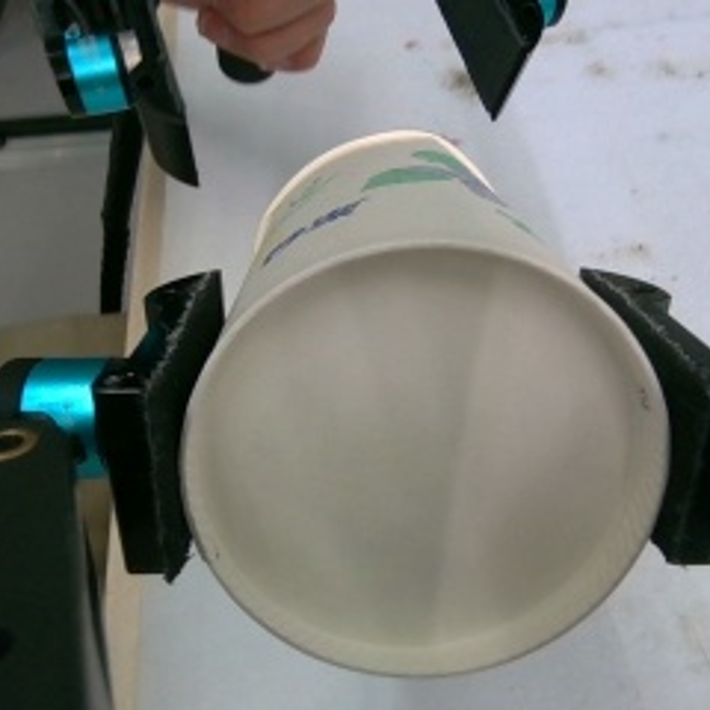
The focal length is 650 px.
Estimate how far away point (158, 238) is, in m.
0.300
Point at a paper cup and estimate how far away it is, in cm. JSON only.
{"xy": [424, 430], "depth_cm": 7.8}
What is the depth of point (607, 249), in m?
0.279
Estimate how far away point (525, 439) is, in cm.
7.9
